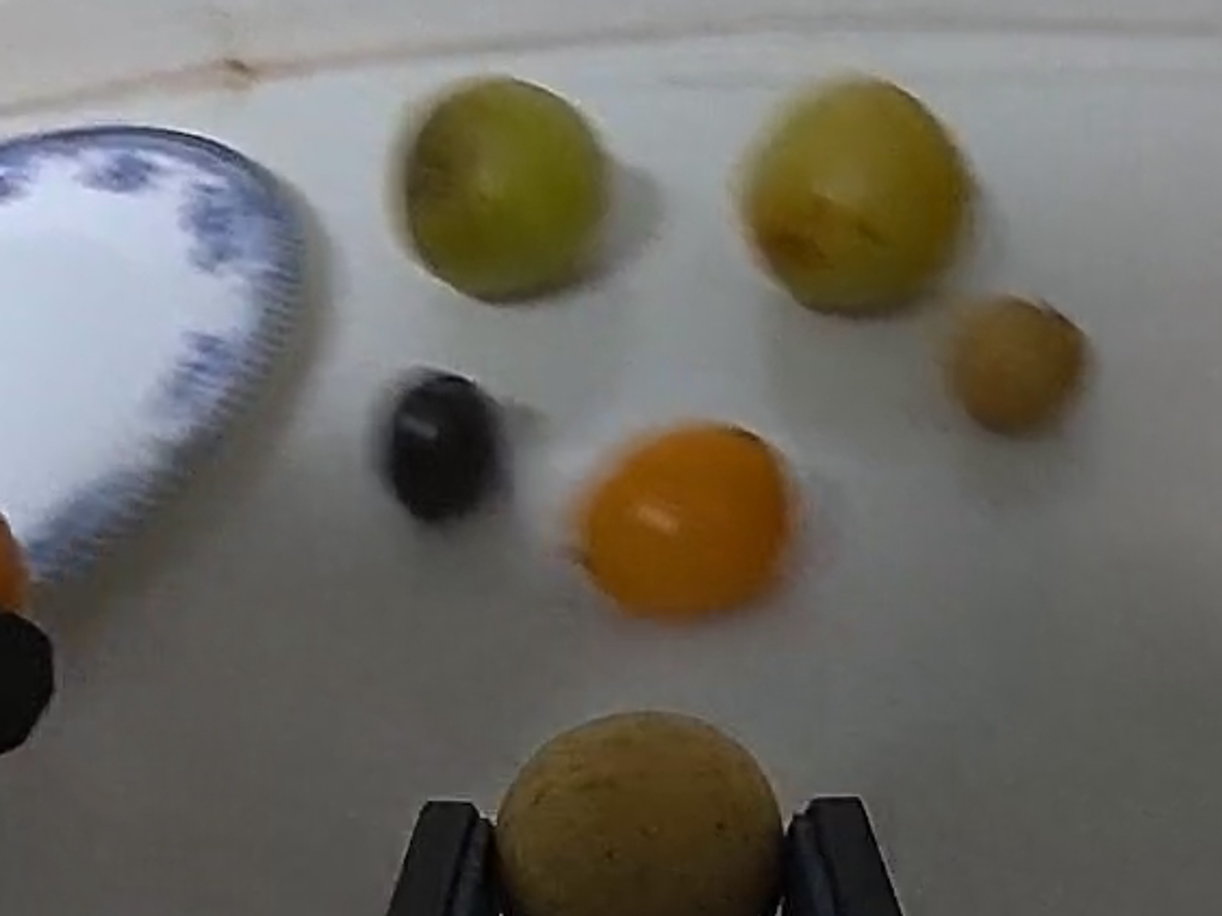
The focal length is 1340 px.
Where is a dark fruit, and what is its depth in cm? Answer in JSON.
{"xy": [443, 422], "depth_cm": 24.6}
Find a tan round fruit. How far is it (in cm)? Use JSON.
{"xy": [637, 832], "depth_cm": 10.9}
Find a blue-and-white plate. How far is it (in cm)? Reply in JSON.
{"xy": [57, 313], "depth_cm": 31.7}
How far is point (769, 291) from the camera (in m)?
0.295
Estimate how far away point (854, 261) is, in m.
0.260
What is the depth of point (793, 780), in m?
0.207
